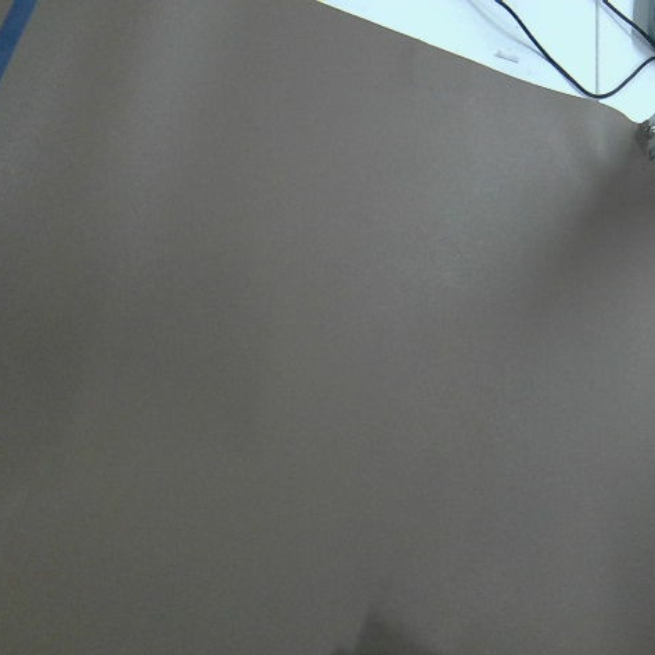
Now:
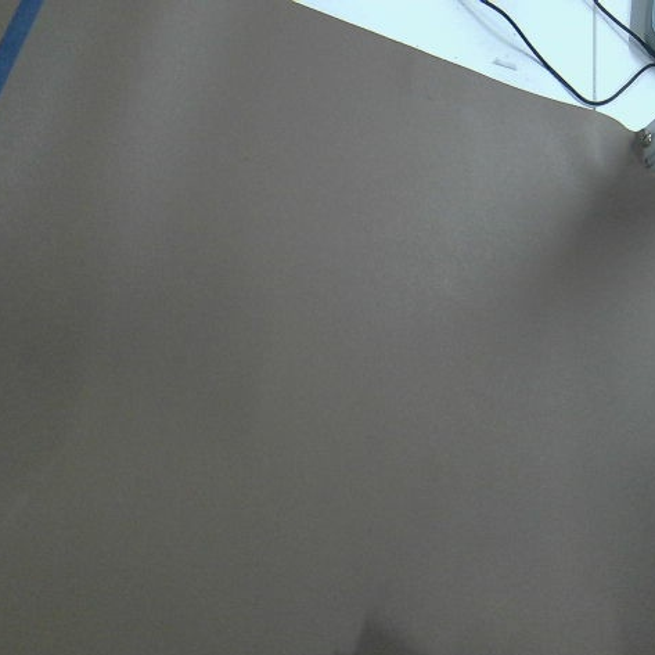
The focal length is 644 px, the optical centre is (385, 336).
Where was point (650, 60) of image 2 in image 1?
[653, 53]
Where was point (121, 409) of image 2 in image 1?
[121, 402]
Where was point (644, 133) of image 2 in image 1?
[648, 125]
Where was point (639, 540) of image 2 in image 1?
[643, 534]
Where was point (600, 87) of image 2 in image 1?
[603, 80]
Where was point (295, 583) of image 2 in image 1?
[297, 577]
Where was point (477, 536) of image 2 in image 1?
[480, 530]
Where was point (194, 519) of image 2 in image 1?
[195, 513]
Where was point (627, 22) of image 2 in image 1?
[630, 15]
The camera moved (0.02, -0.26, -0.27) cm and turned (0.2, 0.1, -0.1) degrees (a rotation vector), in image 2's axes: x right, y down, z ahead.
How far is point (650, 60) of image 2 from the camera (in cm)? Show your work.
Match in image 1: (653, 53)
Lens distortion: small
Corrected for the turn = (653, 53) rotated by (-0.2, -0.1, 0.1) degrees = (652, 56)
Parallax in y = 56 - 60 = -4 px, too small to triangulate
Depth ≈ 64.4 cm
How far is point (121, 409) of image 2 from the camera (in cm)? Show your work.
Match in image 1: (121, 402)
Lens distortion: small
Corrected for the turn = (121, 402) rotated by (-0.2, -0.1, 0.1) degrees = (119, 404)
Parallax in y = 404 - 409 = -5 px, too small to triangulate
Depth ≈ 27.4 cm
